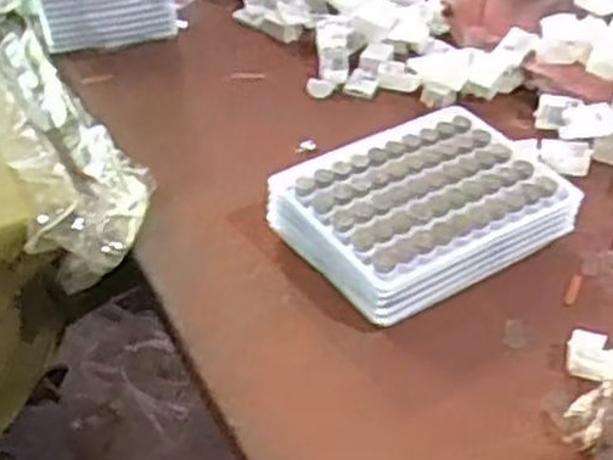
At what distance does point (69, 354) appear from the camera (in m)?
1.054

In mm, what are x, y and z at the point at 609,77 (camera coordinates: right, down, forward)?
(178, -90, 540)

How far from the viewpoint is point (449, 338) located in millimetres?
416

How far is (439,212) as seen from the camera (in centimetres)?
43.3

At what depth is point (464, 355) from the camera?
0.410 meters

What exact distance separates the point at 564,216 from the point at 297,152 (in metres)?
0.153

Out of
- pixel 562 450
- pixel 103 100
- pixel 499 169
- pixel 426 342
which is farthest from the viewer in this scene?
pixel 103 100

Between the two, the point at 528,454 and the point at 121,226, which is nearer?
the point at 528,454

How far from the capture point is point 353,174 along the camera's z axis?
44.6 cm

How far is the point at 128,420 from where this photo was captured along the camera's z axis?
0.978m

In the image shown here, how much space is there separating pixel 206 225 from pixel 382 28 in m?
0.215

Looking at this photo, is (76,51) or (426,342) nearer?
(426,342)

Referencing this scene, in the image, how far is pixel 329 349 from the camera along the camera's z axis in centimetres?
40.7

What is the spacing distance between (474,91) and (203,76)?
0.175 m

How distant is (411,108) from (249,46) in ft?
0.398

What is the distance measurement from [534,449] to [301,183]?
164 millimetres

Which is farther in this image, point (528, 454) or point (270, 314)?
point (270, 314)

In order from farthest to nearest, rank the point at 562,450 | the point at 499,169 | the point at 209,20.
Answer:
the point at 209,20 > the point at 499,169 > the point at 562,450

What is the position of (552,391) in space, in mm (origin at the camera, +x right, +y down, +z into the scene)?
(108, 72, 396)

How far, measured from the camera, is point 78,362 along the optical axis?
1.047m

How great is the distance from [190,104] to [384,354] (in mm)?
233

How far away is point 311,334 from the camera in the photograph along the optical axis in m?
0.412

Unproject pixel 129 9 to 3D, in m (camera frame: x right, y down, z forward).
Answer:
(-0.121, -0.151, 0.590)
